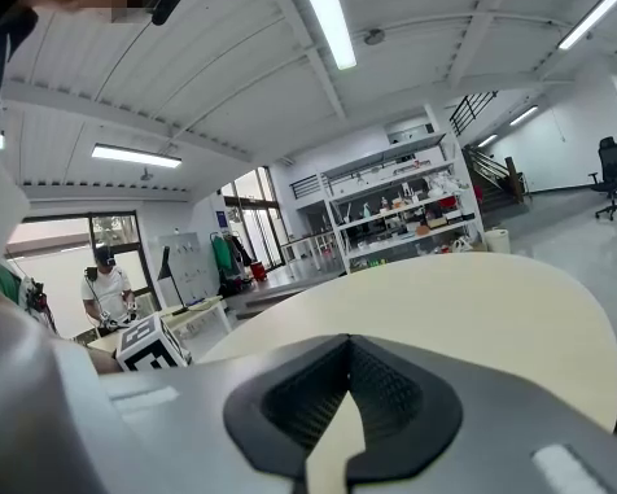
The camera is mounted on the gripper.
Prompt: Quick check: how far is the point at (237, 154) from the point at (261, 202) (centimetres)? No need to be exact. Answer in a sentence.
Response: The 3D distance between the point at (237, 154) and the point at (261, 202) comes to 218 centimetres.

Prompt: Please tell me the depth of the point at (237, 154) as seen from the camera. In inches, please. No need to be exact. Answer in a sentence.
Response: From the lens, the point at (237, 154) is about 127 inches away.

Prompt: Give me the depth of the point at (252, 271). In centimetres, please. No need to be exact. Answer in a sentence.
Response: From where the picture was taken, the point at (252, 271) is about 519 centimetres away.

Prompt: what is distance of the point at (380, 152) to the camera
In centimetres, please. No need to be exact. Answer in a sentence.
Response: The point at (380, 152) is at a depth of 228 centimetres.

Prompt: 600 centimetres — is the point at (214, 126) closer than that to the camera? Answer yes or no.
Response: yes

